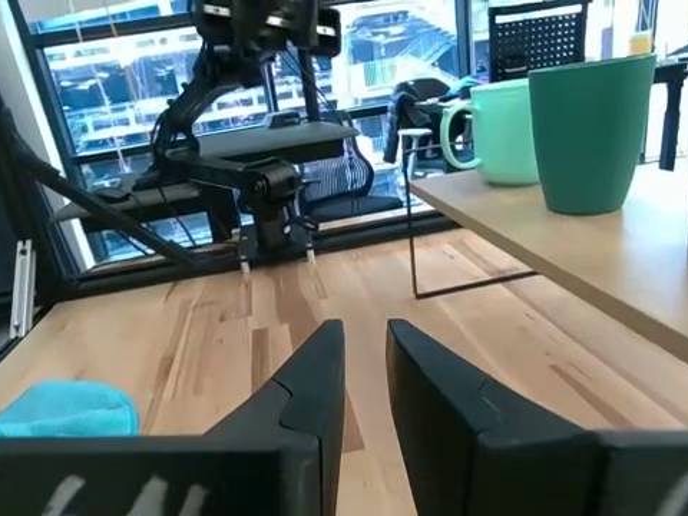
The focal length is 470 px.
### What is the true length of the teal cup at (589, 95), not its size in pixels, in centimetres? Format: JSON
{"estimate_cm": 10.6}

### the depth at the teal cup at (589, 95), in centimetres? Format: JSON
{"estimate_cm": 30.4}

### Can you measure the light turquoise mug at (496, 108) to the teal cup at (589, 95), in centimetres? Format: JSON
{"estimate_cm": 12.5}

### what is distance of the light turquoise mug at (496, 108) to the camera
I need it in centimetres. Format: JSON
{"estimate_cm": 42.4}

